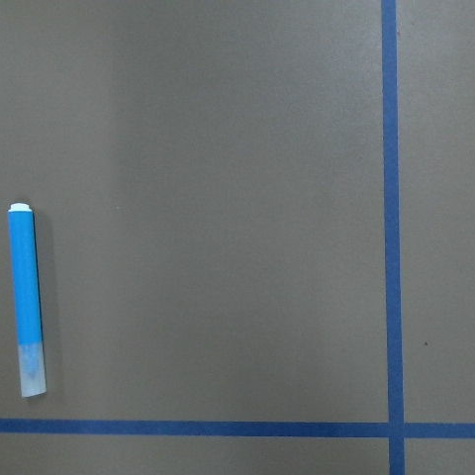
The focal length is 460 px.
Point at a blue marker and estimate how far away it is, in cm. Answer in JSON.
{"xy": [21, 215], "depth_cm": 32.1}
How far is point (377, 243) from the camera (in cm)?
31.4
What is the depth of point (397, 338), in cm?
30.9
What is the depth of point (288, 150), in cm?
32.2
